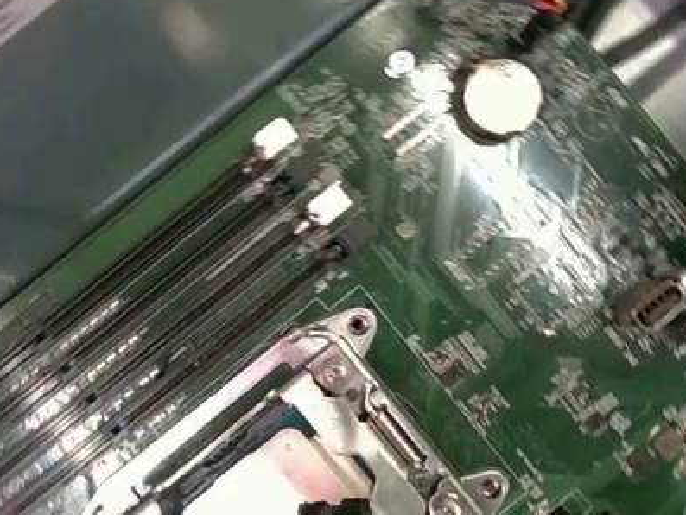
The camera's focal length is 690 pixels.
**What's the camera's distance to the round silver battery at column 501, row 95? Use a full sentence.**
In this image, the depth of the round silver battery at column 501, row 95 is roughly 18.0cm.

**So how far is the round silver battery at column 501, row 95 from the cpu at column 251, row 514? Use a full sentence.**
The direct distance between the round silver battery at column 501, row 95 and the cpu at column 251, row 514 works out to 12.4cm.

**At what distance from the camera does the spot at pixel column 208, row 389 appear? Use a full sentence.**
Looking through the camera, the spot at pixel column 208, row 389 is about 17.6cm away.

**Depth of the spot at pixel column 268, row 472 from the viewer? Use a full sentence.**
The estimated depth of the spot at pixel column 268, row 472 from the camera is 17.1cm.

**what depth is the cpu at column 251, row 514 at
Use a full sentence.**
The cpu at column 251, row 514 has a depth from the camera of 17.0cm.

**please estimate depth for the spot at pixel column 190, row 239
Use a full sentence.**
Measured from the camera, the spot at pixel column 190, row 239 is 17.5cm away.

**How far is the spot at pixel column 246, row 349 from me, looking through this camera? Use a full sentence.**
In this image, the depth of the spot at pixel column 246, row 349 is roughly 17.7cm.

